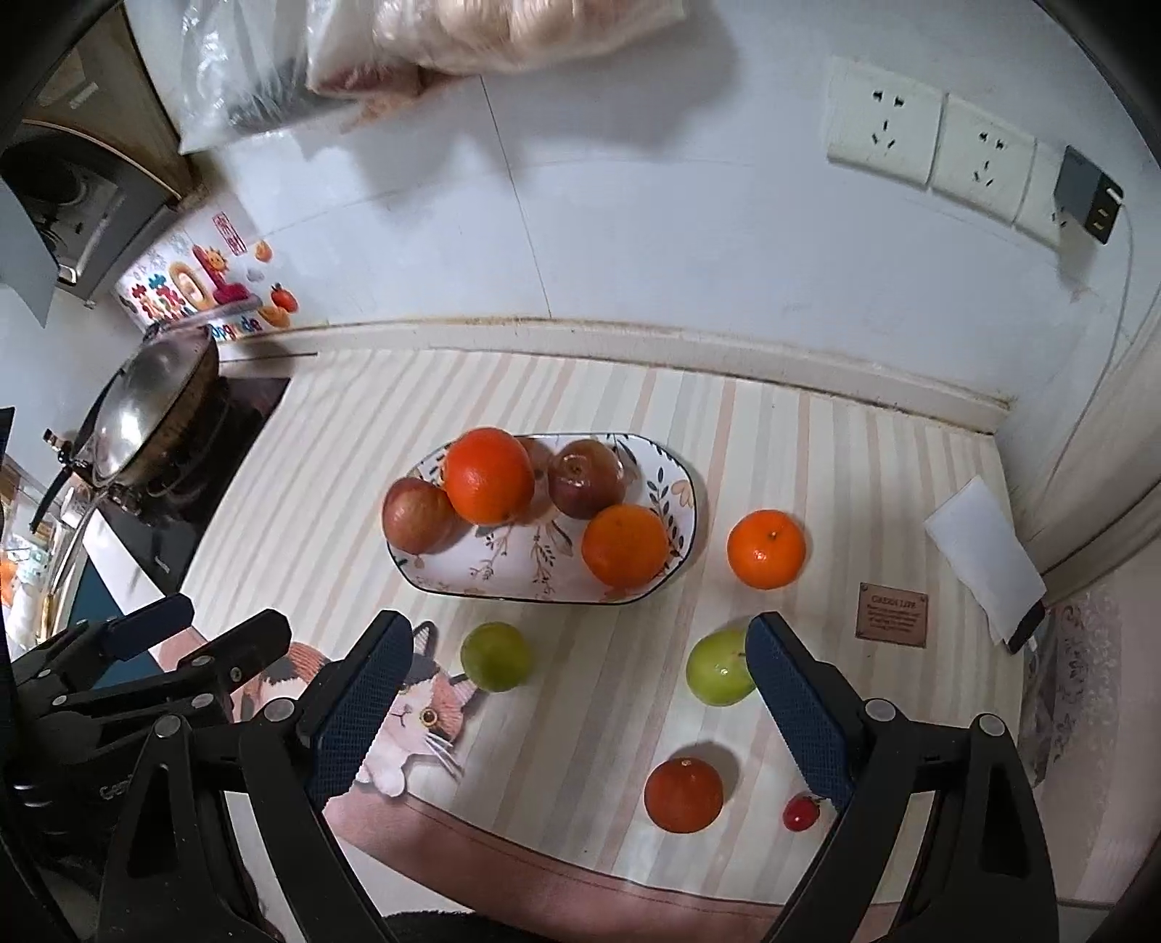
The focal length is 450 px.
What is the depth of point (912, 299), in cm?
29.4
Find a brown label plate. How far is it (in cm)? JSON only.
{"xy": [889, 614], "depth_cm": 30.0}
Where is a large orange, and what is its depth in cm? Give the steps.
Pixel: (622, 545)
Opposite edges: (595, 576), (656, 515)
Size in pixels = √((656 - 595)² + (576 - 515)²) = 86 px
Physical size ≈ 6.3 cm
Depth = focal length × physical size / size in pixels = 450 × 6.3 / 86 = 33.0 cm
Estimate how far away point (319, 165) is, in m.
0.326
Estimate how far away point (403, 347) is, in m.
0.565
